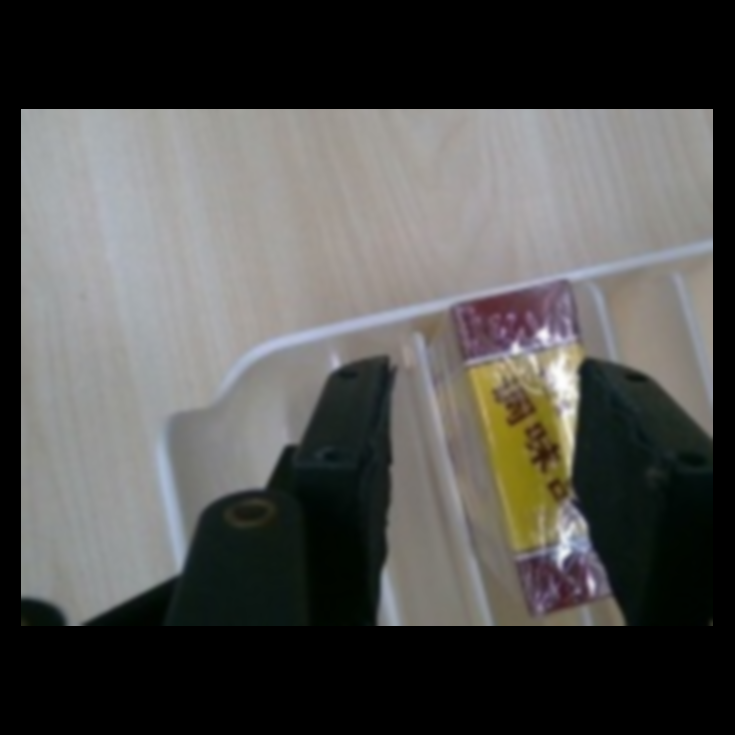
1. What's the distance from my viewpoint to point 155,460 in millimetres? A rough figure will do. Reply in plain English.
About 240 mm from the camera.
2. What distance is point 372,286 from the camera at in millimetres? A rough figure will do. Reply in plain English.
The camera is 246 mm from point 372,286.
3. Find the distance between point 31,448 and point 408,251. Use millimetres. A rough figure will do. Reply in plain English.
Close to 156 mm.
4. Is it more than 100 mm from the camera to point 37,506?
Yes
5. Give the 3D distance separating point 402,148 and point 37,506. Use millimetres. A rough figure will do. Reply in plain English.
Roughly 191 mm.
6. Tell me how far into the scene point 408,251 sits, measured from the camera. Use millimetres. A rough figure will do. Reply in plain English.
Somewhere near 247 mm.
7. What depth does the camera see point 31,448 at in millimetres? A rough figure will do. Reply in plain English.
It's roughly 242 mm from the lens.
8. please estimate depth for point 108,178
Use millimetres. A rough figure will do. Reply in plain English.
Approximately 253 mm.
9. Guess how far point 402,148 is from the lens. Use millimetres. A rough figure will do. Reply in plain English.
It's roughly 252 mm from the lens.
